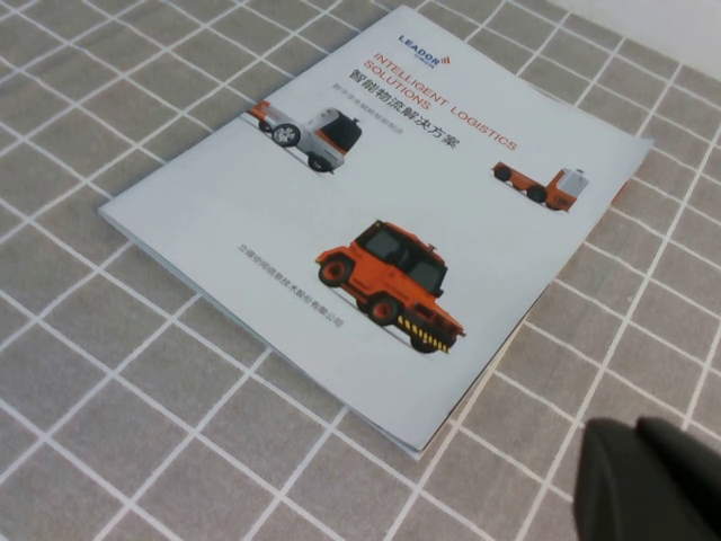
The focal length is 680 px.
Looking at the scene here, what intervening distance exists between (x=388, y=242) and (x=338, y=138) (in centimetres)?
8.8

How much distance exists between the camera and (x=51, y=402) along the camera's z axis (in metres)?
0.31

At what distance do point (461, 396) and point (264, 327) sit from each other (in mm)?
107

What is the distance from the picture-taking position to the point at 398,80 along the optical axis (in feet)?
1.60

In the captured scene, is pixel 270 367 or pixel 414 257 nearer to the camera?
pixel 270 367

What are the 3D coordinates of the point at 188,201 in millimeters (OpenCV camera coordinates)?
(-97, -48, 392)

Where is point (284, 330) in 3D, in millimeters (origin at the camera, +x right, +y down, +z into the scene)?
(-38, 24, 354)

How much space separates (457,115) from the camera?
1.571 feet

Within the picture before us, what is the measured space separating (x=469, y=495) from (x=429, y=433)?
3.4 cm

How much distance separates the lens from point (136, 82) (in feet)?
1.46

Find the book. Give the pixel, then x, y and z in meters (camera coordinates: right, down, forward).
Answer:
(393,214), at (0.021, -0.043, 0.414)

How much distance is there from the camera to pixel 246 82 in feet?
1.52

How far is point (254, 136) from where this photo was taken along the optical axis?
429mm

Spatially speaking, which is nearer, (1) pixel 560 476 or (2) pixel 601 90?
(1) pixel 560 476

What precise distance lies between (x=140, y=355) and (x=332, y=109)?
213mm

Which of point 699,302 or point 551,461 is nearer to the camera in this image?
point 551,461

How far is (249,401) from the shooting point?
0.33 meters

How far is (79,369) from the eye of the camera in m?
0.33
